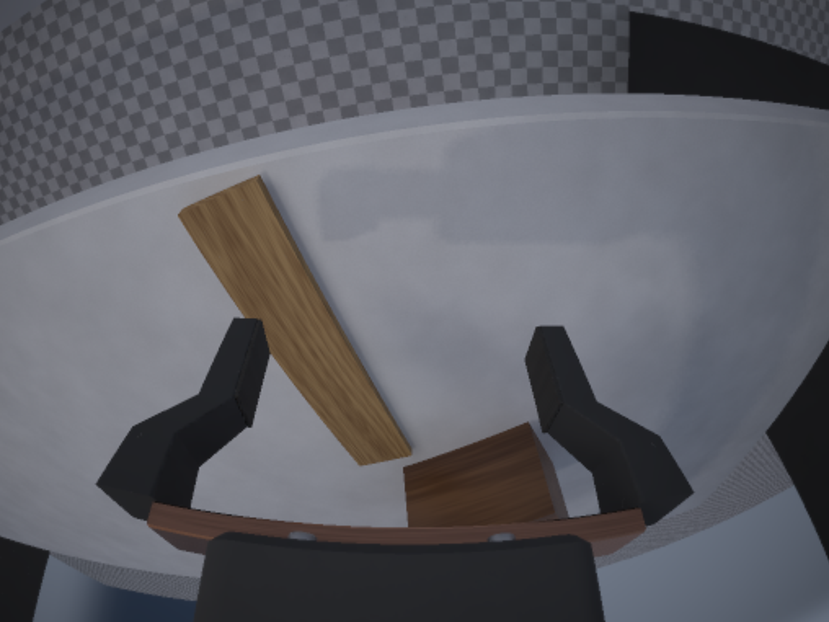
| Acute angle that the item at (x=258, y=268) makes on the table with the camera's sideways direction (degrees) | 74 |
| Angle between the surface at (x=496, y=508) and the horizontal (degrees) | 90 |
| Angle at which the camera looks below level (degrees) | 49 |
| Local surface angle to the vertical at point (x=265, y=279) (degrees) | 90 |
